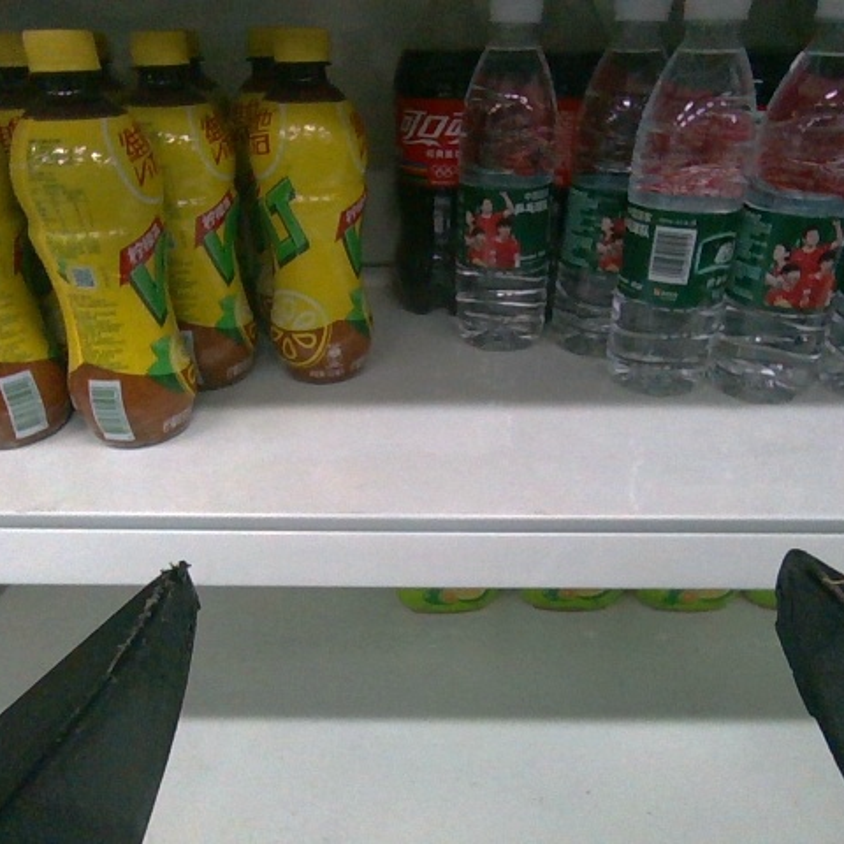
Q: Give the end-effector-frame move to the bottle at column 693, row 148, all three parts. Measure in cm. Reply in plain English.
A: Your fingertips get to the bottle at column 693, row 148 if you move the hand 14.3 centimetres right, 1.3 centimetres up and 33.1 centimetres forward.
